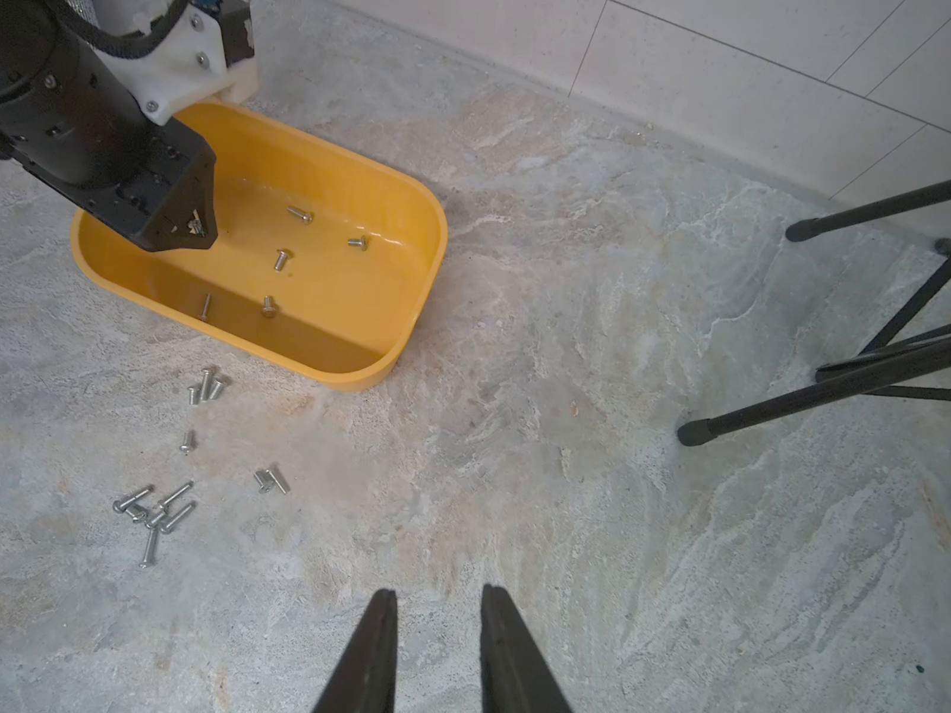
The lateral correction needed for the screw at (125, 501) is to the left.
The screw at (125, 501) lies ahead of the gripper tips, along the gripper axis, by 6 inches.
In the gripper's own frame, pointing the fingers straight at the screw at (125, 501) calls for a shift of 9 inches left and 4 inches down.
